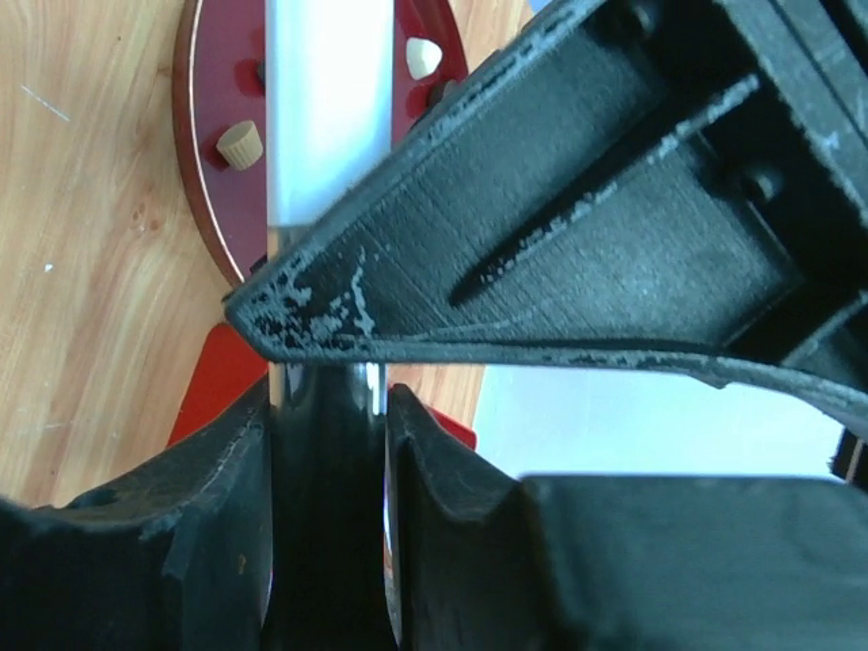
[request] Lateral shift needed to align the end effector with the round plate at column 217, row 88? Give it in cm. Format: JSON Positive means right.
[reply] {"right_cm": -7.1}
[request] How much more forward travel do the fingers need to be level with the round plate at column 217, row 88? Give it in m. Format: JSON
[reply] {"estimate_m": 0.219}
